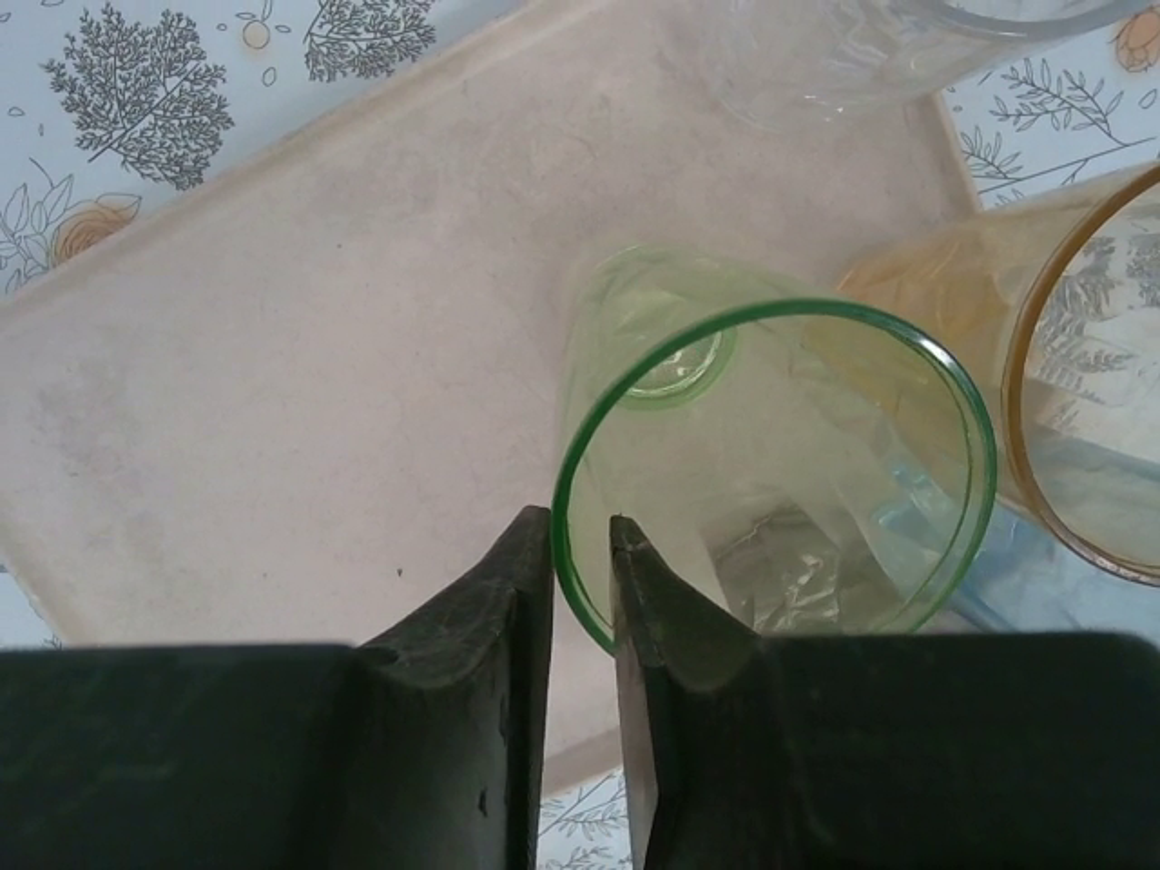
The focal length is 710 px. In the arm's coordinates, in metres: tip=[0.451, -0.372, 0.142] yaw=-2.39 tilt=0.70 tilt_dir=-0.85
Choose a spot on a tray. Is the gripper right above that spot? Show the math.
Tray: pixel (272, 363)
Going straight down, the gripper lands at: (576, 430)
Offset right in the image ≈ -0.115 m
Offset up in the image ≈ 0.027 m
Image right, in the arm's axes = (cos(yaw), sin(yaw)) = (cos(-2.39), sin(-2.39)) = (-0.731, -0.683)
Image up, in the arm's axes = (-sin(yaw), cos(yaw)) = (0.683, -0.731)
Move = offset right · image right + offset up · image up = -0.115 · (-0.731, -0.683) + 0.027 · (0.683, -0.731) = (0.103, 0.059) m
Goal = tip + move = (0.451, -0.372) + (0.103, 0.059) = (0.554, -0.313) m
Distance to move = √(0.103² + 0.059²) = 0.119 m
Lined up (within 0.02 m)? 0.119 ≥ 0.02, so no
